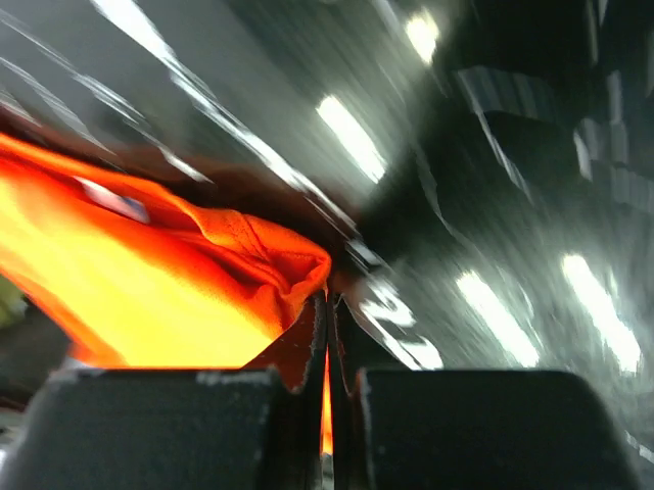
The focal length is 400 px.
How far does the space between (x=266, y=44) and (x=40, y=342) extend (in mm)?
272

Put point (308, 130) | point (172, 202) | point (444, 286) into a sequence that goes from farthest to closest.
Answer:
point (172, 202), point (444, 286), point (308, 130)

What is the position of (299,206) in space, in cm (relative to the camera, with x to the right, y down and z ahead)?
(-1.0, -1.4, 13.1)

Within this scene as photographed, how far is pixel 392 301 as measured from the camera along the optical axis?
5.75 inches

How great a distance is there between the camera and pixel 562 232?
0.311ft

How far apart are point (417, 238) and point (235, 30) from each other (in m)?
0.072

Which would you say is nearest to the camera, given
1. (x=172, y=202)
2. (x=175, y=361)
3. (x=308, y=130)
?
(x=308, y=130)

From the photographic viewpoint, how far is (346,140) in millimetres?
103

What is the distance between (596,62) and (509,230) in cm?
4.3

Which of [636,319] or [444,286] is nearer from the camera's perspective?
[636,319]

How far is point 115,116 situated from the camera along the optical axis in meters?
0.140

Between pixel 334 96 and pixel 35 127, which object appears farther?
pixel 35 127

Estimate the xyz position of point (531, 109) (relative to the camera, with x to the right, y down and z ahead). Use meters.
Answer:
(0.040, -0.028, 0.078)

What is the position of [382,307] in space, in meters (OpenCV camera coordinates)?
(0.019, 0.022, 0.152)

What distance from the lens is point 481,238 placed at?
4.21 inches

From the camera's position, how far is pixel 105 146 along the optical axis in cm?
15.7

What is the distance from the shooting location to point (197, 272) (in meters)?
0.154

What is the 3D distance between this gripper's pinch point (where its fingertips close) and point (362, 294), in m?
0.014

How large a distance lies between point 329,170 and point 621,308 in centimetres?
8.6

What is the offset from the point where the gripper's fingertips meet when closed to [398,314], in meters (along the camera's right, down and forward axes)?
(0.027, 0.005, 0.002)

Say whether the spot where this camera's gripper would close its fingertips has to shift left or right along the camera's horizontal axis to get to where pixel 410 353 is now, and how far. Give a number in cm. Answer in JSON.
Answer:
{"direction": "right", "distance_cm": 3.5}

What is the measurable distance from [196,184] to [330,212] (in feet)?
0.181

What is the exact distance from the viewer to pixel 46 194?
17.0 cm

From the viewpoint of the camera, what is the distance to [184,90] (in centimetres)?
11.6

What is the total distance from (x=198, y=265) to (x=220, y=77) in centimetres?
7.5

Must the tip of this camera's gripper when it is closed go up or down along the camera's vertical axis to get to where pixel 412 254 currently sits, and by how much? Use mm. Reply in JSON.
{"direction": "up", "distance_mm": 18}

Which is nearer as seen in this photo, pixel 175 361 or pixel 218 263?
pixel 218 263
